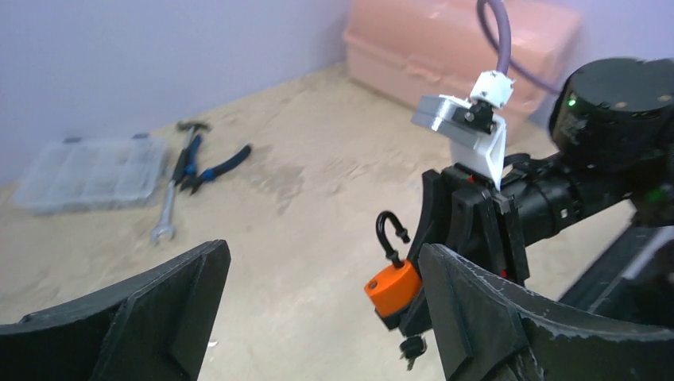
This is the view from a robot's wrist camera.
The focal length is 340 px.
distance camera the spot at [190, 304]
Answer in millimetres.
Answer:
In this image, the depth of the spot at [190, 304] is roughly 110mm.
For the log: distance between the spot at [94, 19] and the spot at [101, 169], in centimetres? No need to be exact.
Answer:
The spot at [94, 19] and the spot at [101, 169] sit about 24cm from each other.
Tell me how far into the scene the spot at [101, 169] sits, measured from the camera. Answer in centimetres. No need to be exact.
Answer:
From the viewpoint of this photo, the spot at [101, 169] is 57cm away.
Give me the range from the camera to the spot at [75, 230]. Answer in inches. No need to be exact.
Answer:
The estimated depth of the spot at [75, 230] from the camera is 21in.
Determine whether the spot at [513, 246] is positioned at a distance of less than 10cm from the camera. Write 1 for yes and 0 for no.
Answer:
0
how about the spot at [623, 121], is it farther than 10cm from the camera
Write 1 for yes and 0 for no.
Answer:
1
